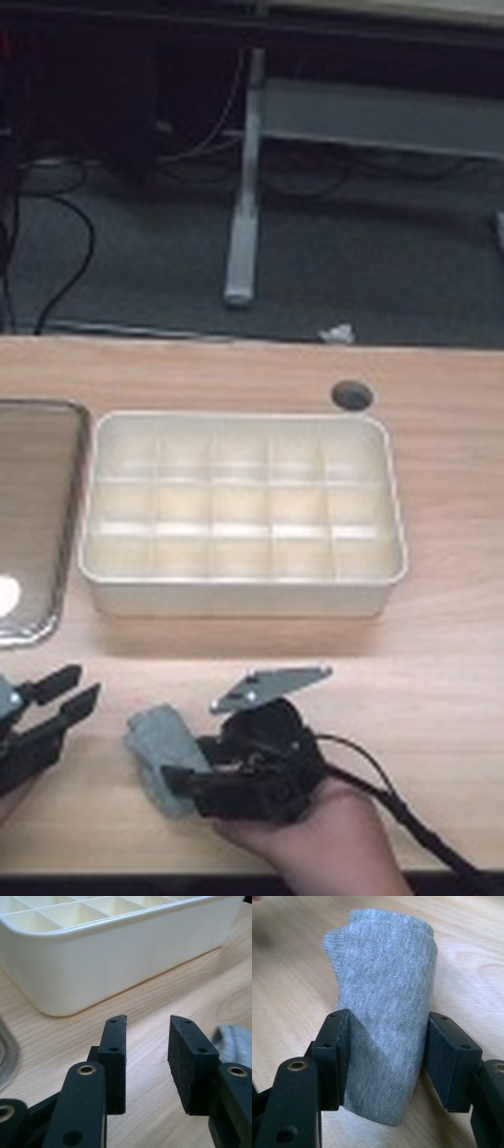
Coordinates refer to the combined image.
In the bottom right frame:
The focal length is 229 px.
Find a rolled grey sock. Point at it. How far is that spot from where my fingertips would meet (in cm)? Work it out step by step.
Where the fingertips would meet: pixel (385, 1035), depth ≈ 11.2 cm
Rolled grey sock: pixel (383, 1001), depth ≈ 8.3 cm
Ahead = object depth - fingertip depth = 8.3 - 11.2 = -2.9 cm
Right of the fingertips ≈ -0.3 cm
Down from the fingertips ≈ -1.4 cm
Straight-line distance = √(ahead² + right² + down²) = √((-2.9)² + (-0.3)² + (-1.4)²) = 3.2 cm
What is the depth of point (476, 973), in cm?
11.9
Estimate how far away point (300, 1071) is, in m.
0.06
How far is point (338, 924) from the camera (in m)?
0.17
